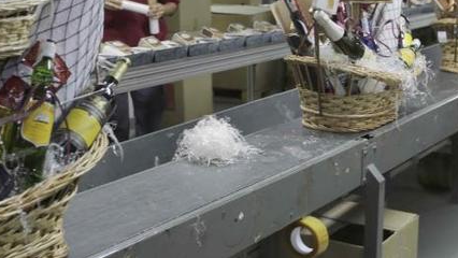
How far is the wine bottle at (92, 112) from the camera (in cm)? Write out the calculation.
Edges: (130, 60), (59, 147)
Physical size ≈ 18.6 cm
Apparent size = √((130 - 59)² + (147 - 60)²) = 112 px
Focal length ≈ 710 px
Depth = focal length · physical size / apparent size = 710 · 18.6 / 112 = 117.9 cm
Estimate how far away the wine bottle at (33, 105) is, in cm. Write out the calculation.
Edges: (50, 40), (26, 186)
Physical size ≈ 22.7 cm
Apparent size = √((50 - 26)² + (186 - 40)²) = 148 px
Depth = focal length · physical size / apparent size = 710 · 22.7 / 148 = 108.9 cm
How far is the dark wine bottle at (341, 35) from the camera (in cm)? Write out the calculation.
Edges: (312, 14), (363, 56)
Physical size ≈ 17.2 cm
Apparent size = √((363 - 312)² + (56 - 14)²) = 66 px
Depth = focal length · physical size / apparent size = 710 · 17.2 / 66 = 185.0 cm
